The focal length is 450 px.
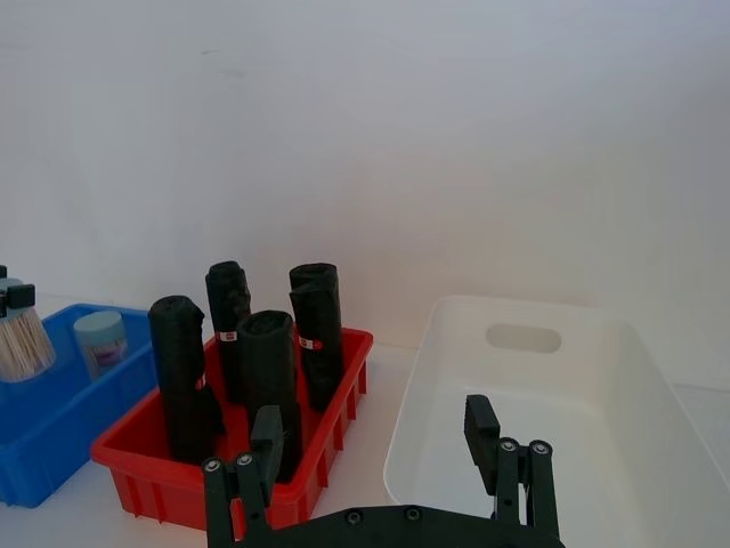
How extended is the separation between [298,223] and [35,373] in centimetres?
32.6

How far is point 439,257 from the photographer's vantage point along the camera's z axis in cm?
55.8

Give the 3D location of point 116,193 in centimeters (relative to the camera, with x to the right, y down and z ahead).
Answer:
(-36.4, -12.0, 66.0)

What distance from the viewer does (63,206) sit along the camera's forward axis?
0.699 metres

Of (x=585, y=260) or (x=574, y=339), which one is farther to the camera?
(x=585, y=260)

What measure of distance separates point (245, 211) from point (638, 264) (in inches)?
19.08

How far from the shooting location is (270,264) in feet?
2.077

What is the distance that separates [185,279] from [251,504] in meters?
0.613

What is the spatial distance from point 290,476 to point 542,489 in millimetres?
298

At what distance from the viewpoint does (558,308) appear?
47.2 centimetres

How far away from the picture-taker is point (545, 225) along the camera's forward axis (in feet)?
1.660

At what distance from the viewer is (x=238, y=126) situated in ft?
1.863

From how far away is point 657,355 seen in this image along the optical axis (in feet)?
1.727

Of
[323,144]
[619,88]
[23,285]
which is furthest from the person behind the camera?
[323,144]

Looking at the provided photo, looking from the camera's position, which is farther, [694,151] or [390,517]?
[694,151]

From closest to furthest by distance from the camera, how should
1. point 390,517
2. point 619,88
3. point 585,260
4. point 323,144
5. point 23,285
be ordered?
point 390,517 < point 23,285 < point 619,88 < point 585,260 < point 323,144

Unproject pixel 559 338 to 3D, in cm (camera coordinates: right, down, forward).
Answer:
(20.9, 6.8, 47.7)

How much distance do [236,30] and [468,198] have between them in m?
0.335

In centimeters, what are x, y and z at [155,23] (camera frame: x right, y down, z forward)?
(-25.5, -30.9, 54.7)

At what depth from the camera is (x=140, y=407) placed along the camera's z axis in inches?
15.68

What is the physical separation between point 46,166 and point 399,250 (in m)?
0.556

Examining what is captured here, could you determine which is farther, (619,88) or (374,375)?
(374,375)

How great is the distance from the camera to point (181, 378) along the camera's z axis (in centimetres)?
37.8
